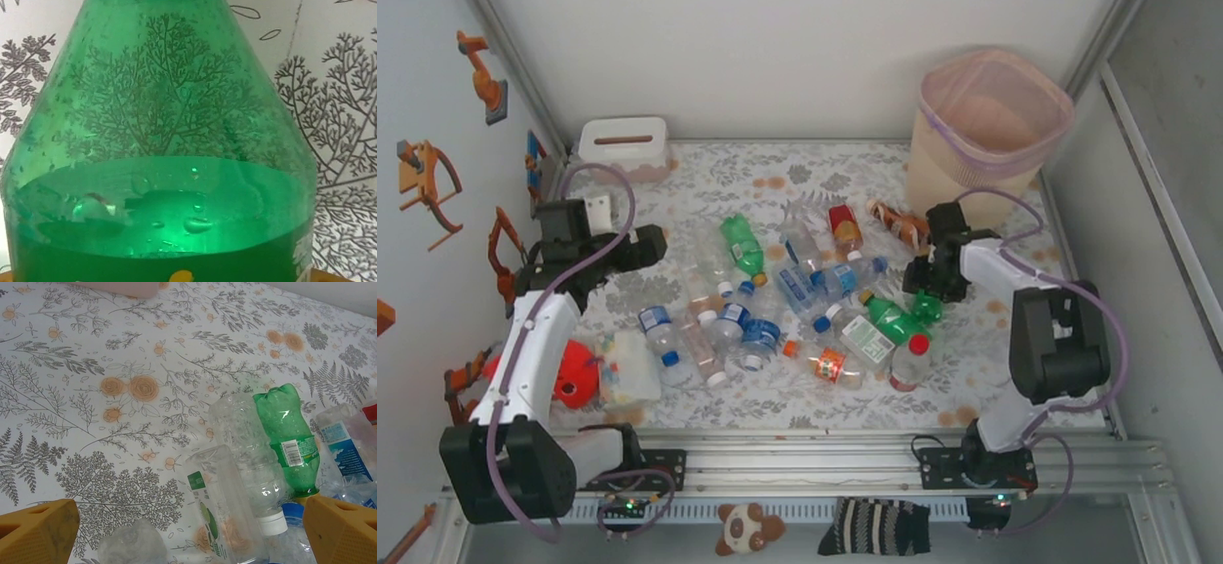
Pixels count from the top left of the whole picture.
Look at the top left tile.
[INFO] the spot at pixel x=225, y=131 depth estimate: 2.5 inches
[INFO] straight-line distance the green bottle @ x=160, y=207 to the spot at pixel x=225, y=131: 0.6 inches
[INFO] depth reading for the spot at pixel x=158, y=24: 2.6 inches
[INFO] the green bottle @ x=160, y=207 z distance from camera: 2.2 inches
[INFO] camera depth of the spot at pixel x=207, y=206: 2.3 inches
